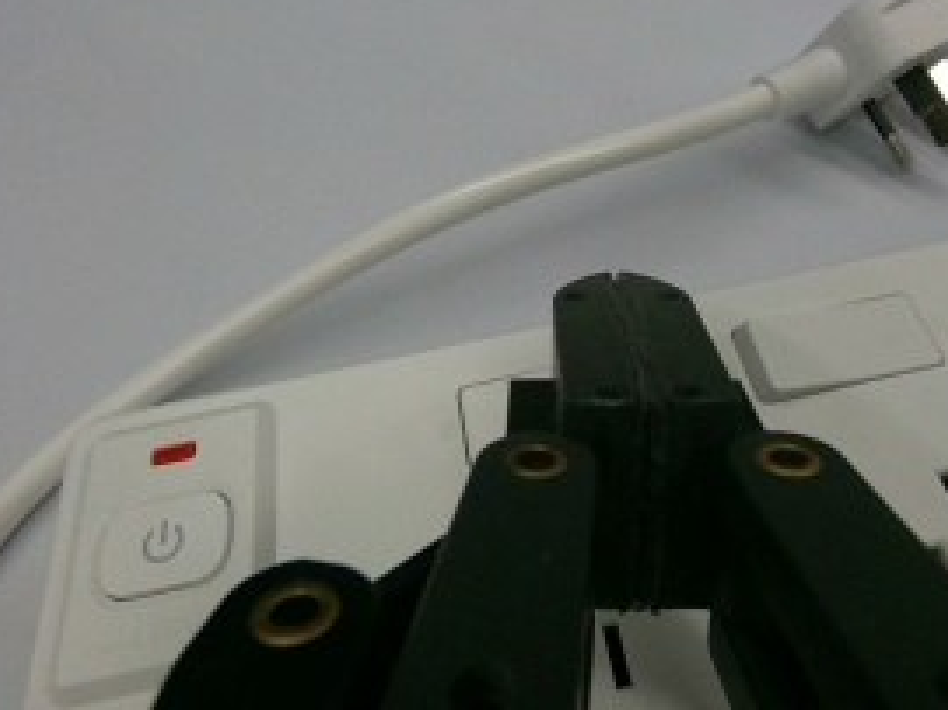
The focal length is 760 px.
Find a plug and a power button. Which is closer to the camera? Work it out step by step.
Plug: pixel (879, 50), depth: about 15.1 cm
Power button: pixel (162, 554), depth: about 10.4 cm
Depths: 10.4 < 15.1
Closer to the camera: power button
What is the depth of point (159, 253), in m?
0.174
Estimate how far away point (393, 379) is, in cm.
12.1
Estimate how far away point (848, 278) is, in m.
0.126
